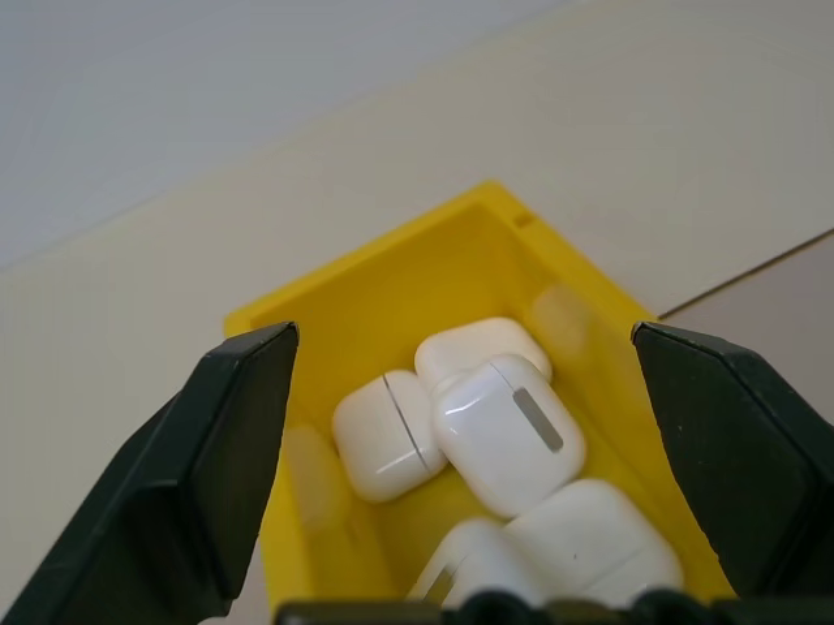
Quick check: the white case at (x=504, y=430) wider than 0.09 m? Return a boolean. False
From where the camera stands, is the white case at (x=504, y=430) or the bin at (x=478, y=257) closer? white case
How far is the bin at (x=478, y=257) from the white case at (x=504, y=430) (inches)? 2.8
